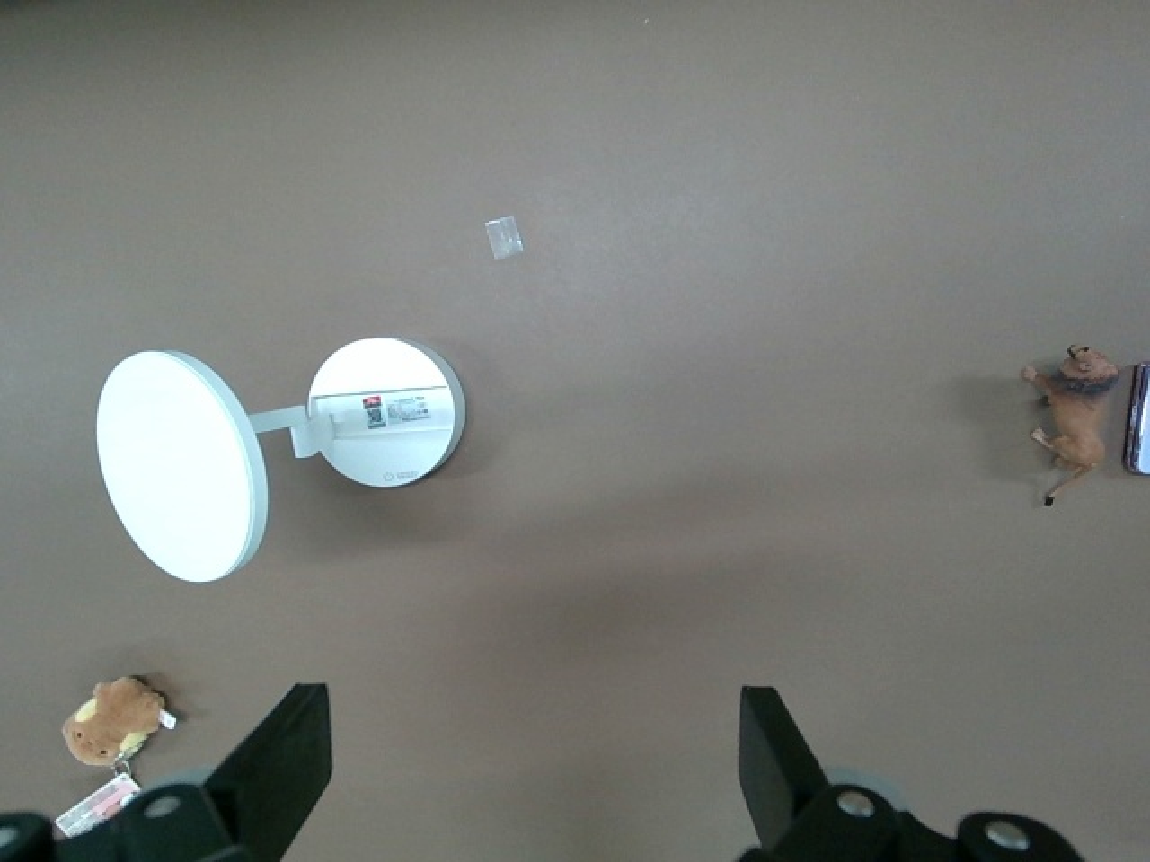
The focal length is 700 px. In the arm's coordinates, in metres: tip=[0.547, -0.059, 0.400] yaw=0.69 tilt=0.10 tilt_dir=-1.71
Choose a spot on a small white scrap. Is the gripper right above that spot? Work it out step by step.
Small white scrap: pixel (505, 237)
Going straight down, the gripper lands at: (603, 438)
Error right in the image: about -0.076 m
Error up in the image: about 0.161 m
Image right, in the arm's axes = (cos(yaw), sin(yaw)) = (cos(0.69), sin(0.69)) = (0.771, 0.637)
Image up, in the arm's axes = (-sin(yaw), cos(yaw)) = (-0.637, 0.771)
Move = error right * image right + error up * image up = -0.076 * (0.771, 0.637) + 0.161 * (-0.637, 0.771) = (-0.161, 0.076) m
Goal = tip + move = (0.547, -0.059) + (-0.161, 0.076) = (0.386, 0.017) m
Distance to move = sqrt((-0.161)^2 + 0.076^2) = 0.178 m
Lined up (within 0.02 m)? 0.178 >= 0.02, so no
